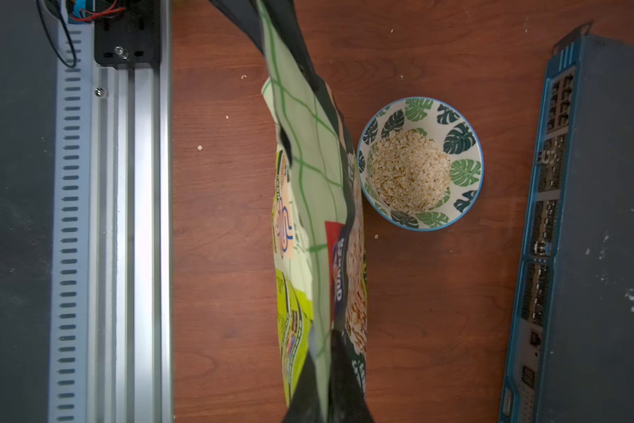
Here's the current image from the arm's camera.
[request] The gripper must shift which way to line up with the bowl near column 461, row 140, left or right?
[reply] right
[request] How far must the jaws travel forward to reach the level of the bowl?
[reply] 190 millimeters
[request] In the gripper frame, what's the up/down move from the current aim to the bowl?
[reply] 37 millimeters up
